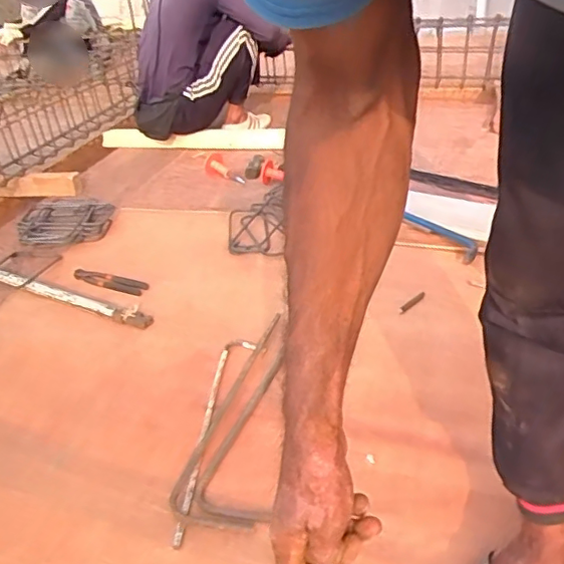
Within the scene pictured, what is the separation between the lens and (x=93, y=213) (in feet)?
5.69

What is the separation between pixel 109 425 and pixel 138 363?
162 millimetres

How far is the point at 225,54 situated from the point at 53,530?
1.88 m

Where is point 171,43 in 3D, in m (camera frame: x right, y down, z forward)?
(-0.428, -0.915, 2.170)

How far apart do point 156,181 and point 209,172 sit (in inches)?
7.79

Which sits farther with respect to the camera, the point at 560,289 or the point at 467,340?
the point at 467,340

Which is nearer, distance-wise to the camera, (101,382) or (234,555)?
(234,555)

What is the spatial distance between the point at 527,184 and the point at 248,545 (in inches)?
23.01

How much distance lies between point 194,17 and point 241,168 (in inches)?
26.34

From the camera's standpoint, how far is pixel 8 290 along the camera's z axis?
4.591 ft

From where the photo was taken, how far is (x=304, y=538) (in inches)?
16.58

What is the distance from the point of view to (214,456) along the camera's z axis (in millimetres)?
899

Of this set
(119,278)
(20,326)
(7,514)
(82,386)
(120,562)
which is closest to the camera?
(120,562)

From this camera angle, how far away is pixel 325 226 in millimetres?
378

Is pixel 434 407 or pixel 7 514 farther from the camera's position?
pixel 434 407

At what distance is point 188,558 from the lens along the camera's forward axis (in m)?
0.75

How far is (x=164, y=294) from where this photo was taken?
135.5 centimetres

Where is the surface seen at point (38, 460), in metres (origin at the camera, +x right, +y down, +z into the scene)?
(-0.412, 0.302, 0.921)

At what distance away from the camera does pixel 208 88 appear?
2242 millimetres

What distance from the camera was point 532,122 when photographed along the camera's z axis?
48.6 centimetres

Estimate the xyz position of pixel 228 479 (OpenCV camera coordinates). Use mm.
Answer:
(-84, 309, 866)

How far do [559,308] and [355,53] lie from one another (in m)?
0.31

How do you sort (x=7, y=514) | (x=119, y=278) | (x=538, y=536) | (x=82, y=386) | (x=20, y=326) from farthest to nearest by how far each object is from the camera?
(x=119, y=278) → (x=20, y=326) → (x=82, y=386) → (x=7, y=514) → (x=538, y=536)
